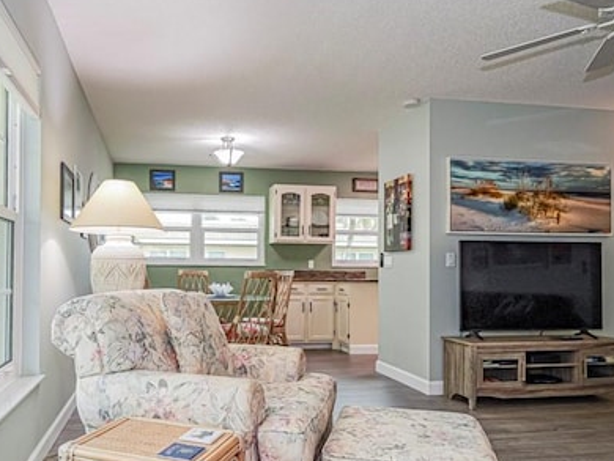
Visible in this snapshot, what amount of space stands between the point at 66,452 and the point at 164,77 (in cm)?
301

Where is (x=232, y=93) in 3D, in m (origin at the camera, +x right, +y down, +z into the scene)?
(-0.61, -1.09, 4.27)

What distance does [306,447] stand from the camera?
5.88 feet

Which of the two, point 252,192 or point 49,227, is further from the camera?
point 252,192

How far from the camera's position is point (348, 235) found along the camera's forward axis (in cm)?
801

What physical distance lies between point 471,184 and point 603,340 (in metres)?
1.61

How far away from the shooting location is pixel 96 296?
2010 mm

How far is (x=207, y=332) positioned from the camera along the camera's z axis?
7.58 ft

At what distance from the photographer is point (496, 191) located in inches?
189

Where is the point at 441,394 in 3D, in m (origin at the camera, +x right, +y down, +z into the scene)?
(1.09, 1.36, 4.55)

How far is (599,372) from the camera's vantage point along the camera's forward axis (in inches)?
179

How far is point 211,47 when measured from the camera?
3.35 m

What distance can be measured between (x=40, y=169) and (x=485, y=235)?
11.8 ft

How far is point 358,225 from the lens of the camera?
317 inches

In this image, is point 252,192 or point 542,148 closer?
point 542,148

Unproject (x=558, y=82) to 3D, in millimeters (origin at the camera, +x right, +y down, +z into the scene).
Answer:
(1840, -1095, 4351)

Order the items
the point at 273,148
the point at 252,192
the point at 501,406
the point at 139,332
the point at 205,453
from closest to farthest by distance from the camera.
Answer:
the point at 205,453, the point at 139,332, the point at 501,406, the point at 273,148, the point at 252,192

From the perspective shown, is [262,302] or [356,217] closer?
[262,302]

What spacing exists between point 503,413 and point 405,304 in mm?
1254

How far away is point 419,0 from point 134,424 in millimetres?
2458

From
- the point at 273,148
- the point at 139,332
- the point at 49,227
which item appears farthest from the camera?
the point at 273,148

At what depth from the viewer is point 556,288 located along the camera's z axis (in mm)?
4789

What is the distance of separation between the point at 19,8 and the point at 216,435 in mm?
1890
